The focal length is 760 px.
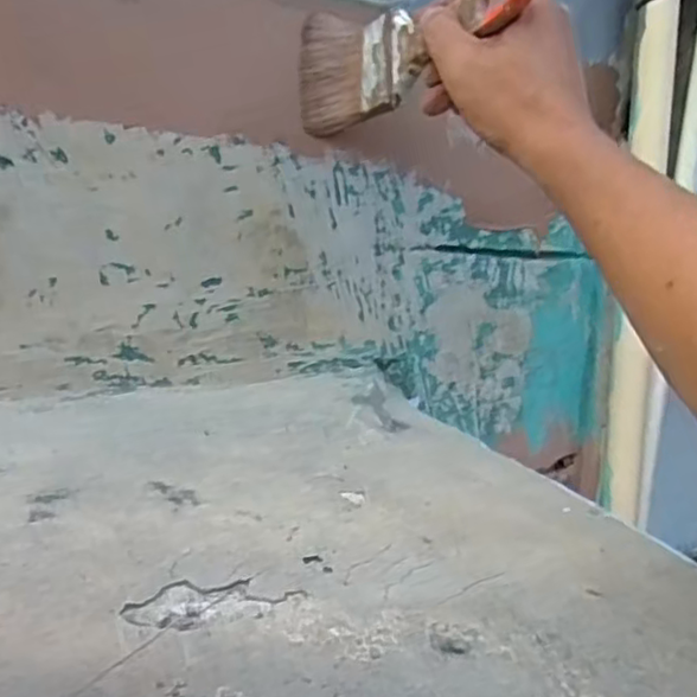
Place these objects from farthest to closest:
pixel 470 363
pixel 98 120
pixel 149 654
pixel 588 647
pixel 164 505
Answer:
pixel 470 363 > pixel 98 120 > pixel 164 505 > pixel 588 647 > pixel 149 654

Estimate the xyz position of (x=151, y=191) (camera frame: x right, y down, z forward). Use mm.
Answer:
(-130, -103, 498)

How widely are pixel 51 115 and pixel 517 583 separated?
0.378 metres

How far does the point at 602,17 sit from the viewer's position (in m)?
0.668

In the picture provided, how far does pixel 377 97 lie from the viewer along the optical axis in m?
0.514

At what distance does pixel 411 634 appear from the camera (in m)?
0.288

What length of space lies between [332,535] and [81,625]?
12.8 cm

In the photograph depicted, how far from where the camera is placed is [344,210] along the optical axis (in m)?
0.576

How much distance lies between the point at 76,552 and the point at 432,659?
15.8 cm

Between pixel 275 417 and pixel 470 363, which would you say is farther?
pixel 470 363

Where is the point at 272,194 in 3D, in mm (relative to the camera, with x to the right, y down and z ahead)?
(-55, -110, 541)

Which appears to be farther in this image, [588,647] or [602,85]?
[602,85]

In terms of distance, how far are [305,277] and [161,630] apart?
33.0cm

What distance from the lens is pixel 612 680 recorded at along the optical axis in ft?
0.887

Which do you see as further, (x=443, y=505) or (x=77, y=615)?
(x=443, y=505)

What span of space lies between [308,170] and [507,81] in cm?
19.6

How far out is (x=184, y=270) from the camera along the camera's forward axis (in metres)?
0.518

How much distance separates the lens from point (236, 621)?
28.5cm

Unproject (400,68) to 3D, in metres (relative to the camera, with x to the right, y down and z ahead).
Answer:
(0.033, -0.179, 0.486)

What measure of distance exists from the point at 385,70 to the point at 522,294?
0.259 meters

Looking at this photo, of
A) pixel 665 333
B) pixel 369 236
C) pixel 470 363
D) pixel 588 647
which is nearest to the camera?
pixel 588 647

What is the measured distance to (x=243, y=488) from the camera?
40.4 centimetres

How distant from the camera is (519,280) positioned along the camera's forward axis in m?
0.678
